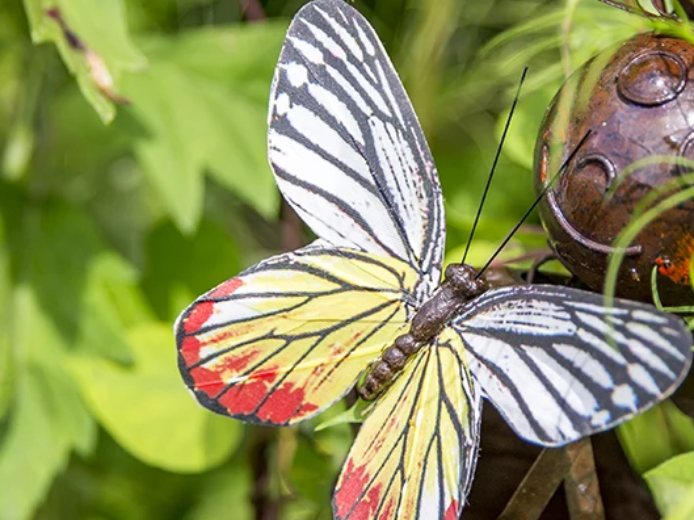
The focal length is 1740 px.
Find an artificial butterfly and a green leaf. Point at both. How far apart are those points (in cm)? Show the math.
Artificial butterfly: pixel (400, 313), depth ≈ 32.6 cm
Green leaf: pixel (43, 349), depth ≈ 41.3 cm
Gap across the image ≈ 8.8 cm
Depth gap = 41.3 − 32.6 = 8.7 cm
Distance = √(gap across the image² + depth gap²) = √(8.8² + 8.7²) = 12.4 cm
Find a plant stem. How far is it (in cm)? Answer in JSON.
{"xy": [686, 506], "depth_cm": 26.7}
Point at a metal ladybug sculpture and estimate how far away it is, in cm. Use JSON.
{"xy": [644, 162], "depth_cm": 28.8}
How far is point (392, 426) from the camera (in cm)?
31.1
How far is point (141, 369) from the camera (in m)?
0.415
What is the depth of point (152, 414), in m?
0.409
